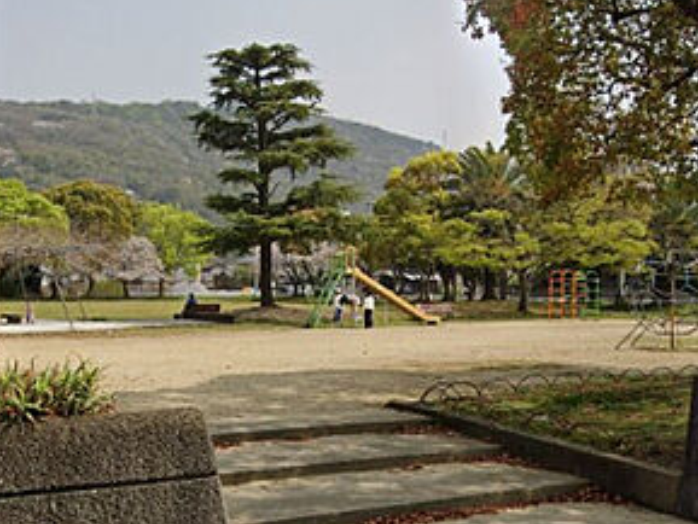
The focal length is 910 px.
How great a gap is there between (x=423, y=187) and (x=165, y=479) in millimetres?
35187

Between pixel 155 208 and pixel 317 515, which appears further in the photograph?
pixel 155 208

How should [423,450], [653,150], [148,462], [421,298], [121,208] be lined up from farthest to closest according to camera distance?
[121,208]
[421,298]
[653,150]
[423,450]
[148,462]

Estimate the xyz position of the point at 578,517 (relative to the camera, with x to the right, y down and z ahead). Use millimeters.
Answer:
(1537, 1713, 6049)

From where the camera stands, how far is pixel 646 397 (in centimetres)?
968

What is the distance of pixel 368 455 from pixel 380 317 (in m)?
23.2

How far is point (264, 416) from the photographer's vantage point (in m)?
8.89

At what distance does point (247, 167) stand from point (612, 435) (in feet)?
81.5

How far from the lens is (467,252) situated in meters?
32.5

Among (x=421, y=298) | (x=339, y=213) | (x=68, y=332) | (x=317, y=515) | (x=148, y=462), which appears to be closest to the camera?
(x=148, y=462)

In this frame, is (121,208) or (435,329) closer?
(435,329)

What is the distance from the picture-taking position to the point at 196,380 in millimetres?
12704

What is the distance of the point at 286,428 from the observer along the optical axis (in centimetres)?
805

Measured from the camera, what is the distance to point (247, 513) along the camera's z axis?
18.6 feet

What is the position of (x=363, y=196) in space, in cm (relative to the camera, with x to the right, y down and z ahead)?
(50, -219, 3034)

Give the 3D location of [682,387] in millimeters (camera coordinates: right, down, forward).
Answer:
(3888, 1464, 10502)

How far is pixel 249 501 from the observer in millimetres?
6020

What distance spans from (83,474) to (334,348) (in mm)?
14568

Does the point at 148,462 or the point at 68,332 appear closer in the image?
the point at 148,462

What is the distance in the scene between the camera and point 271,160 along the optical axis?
1174 inches

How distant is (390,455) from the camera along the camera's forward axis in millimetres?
7276

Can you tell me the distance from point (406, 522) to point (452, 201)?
32.4 meters

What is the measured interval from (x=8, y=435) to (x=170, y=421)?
70cm
